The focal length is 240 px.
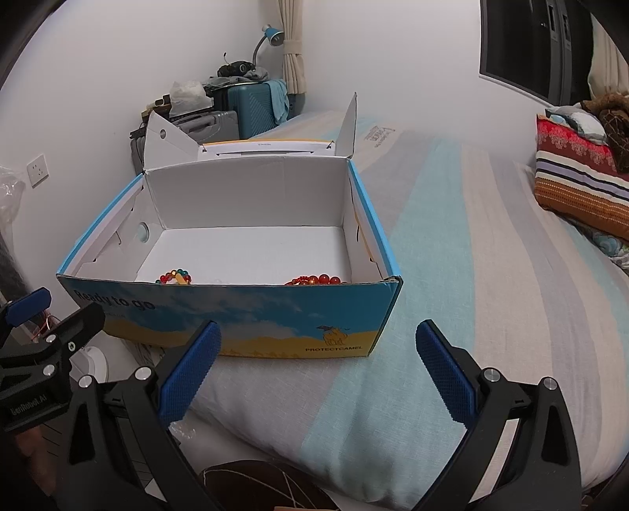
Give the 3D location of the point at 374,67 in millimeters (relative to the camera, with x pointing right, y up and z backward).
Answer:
(276, 987, -964)

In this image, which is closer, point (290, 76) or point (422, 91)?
point (422, 91)

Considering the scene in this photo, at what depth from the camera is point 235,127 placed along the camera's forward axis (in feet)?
3.02

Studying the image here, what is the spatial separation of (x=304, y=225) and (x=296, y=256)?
71 millimetres

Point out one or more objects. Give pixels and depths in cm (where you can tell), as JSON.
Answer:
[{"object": "bed", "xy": [491, 314], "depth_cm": 26.0}, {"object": "striped pillow", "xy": [581, 184]}, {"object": "red-orange bead bracelet", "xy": [318, 280]}, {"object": "gold tag", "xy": [175, 276], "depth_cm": 27.8}]

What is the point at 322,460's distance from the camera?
0.515 feet

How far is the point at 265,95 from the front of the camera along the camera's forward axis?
0.98 m

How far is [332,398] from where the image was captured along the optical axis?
0.20 metres

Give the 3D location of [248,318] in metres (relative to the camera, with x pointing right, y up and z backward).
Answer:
(-0.055, -0.048, -0.174)

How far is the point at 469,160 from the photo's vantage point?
817 mm

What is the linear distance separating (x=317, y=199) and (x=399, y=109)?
1058 millimetres

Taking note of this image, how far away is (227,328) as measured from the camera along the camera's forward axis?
18.3 cm

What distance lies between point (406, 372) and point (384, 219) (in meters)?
0.28

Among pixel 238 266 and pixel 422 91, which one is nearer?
pixel 238 266

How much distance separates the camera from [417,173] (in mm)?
666

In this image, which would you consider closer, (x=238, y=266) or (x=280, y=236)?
(x=238, y=266)

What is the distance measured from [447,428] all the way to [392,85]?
135.8 centimetres

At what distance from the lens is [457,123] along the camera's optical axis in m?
0.95
